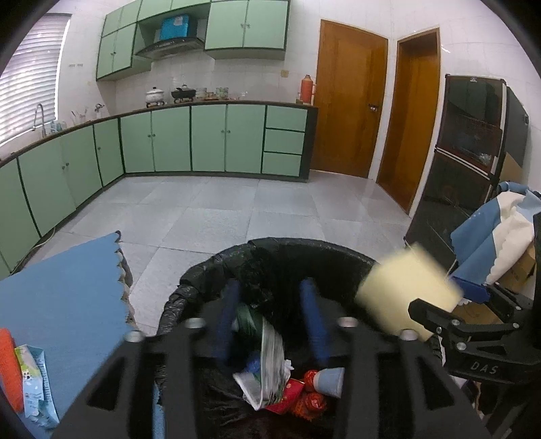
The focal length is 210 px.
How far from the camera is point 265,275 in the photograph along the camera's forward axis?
1.023ft

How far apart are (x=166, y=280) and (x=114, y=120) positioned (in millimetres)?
1949

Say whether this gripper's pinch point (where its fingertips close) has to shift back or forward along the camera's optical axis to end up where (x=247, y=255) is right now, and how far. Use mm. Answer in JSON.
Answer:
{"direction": "forward", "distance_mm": 160}

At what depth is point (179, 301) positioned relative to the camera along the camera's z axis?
0.21 metres

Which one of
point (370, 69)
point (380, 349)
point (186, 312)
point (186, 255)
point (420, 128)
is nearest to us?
point (380, 349)

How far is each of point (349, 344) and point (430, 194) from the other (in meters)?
1.27

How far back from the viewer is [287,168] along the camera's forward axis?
1916mm

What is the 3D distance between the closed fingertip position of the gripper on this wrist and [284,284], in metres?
0.21

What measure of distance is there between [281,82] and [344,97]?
726 mm

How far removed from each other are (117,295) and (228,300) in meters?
0.23

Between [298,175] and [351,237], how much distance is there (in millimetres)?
930

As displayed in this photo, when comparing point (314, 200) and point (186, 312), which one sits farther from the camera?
point (314, 200)

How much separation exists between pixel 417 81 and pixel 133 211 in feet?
9.70

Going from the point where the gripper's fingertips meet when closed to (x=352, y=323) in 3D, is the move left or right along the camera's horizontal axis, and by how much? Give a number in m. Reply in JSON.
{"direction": "right", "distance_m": 0.035}

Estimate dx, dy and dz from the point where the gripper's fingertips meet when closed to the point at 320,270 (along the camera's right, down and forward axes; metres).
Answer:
(0.081, 0.032, 0.191)

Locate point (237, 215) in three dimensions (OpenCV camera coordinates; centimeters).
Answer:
(-22.2, -9.2, 138.8)

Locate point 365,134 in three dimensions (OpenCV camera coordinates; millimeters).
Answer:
(1146, -1142, 2116)

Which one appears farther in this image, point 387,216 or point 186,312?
point 387,216

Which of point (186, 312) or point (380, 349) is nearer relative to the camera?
point (380, 349)

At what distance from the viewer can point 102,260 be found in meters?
0.26

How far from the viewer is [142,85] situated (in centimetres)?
175.3

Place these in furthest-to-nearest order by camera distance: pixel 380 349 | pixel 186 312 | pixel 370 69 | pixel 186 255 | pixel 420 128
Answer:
pixel 370 69
pixel 420 128
pixel 186 255
pixel 186 312
pixel 380 349

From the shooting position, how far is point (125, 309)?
0.656 ft

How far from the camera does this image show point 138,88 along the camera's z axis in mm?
1765

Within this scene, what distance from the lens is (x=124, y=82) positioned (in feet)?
5.52

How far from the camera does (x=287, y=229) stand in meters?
1.29

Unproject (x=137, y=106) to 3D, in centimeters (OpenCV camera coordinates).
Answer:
(-171.6, -158.7, 190.6)
